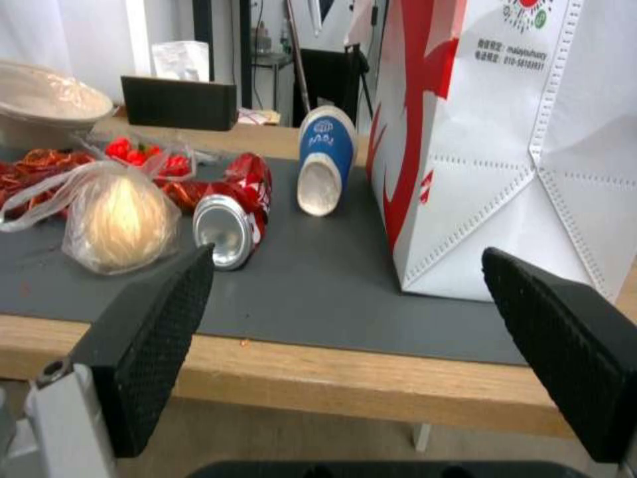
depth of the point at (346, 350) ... 9.3in
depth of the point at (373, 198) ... 18.7in
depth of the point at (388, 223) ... 13.5in
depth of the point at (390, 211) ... 13.3in
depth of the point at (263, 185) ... 14.7in
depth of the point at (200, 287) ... 4.3in
